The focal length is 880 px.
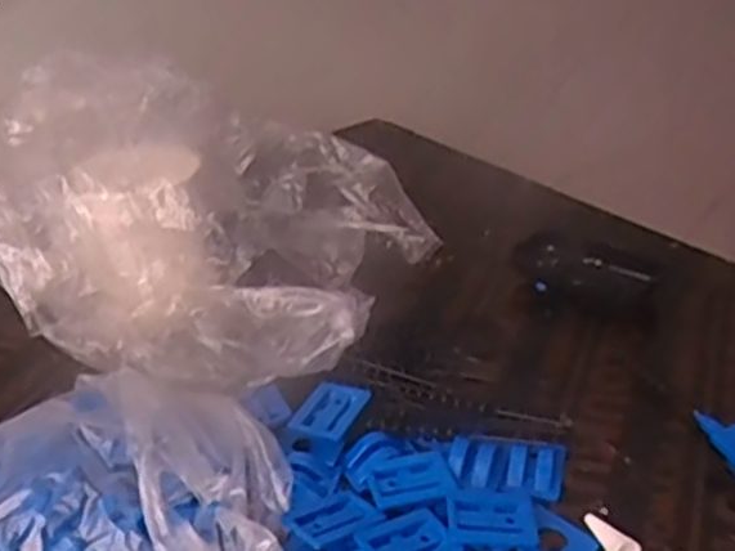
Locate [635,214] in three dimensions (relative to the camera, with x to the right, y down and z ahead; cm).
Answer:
(60.6, -13.8, 197.7)

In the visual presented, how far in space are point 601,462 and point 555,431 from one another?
3.1 centimetres

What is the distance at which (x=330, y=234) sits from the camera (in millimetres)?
630

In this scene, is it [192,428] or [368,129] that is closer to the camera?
[192,428]

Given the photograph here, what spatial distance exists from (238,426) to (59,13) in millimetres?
480

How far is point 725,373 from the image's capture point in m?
0.554

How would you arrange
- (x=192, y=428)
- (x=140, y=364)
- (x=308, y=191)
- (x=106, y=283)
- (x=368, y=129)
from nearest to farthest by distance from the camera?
(x=192, y=428) → (x=140, y=364) → (x=106, y=283) → (x=308, y=191) → (x=368, y=129)

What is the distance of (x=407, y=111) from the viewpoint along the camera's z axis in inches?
85.27

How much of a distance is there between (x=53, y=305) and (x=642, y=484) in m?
0.377

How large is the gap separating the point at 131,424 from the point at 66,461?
0.035 m

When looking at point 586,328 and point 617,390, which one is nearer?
point 617,390

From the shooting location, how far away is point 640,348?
0.587 metres

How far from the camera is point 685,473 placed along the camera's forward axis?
1.584 feet

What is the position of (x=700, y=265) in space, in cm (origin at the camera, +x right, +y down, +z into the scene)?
(25.3, -0.7, 66.0)

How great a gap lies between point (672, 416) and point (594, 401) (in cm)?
4.7

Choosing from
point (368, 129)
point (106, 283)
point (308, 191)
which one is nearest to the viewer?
point (106, 283)

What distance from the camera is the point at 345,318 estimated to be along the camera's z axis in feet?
1.644

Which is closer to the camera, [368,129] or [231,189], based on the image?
[231,189]

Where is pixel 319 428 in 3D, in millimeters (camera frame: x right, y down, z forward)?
(-27, 87, 508)

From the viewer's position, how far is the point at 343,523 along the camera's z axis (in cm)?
44.3

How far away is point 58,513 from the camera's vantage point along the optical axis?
42.6 centimetres

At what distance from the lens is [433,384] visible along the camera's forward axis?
0.540 m

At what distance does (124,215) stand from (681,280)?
1.291 feet
